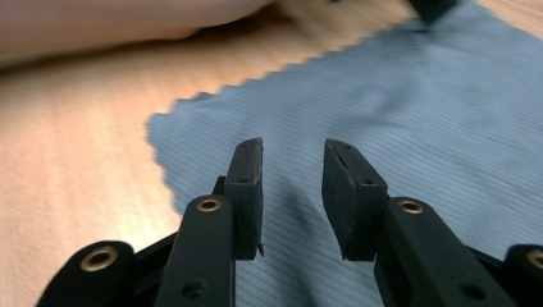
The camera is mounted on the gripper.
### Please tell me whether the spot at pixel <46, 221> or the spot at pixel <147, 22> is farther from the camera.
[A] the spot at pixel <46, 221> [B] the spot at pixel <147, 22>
B

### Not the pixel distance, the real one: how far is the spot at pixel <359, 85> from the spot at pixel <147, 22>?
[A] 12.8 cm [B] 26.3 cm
A

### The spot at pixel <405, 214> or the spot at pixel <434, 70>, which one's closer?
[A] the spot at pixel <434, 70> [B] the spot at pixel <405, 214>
B

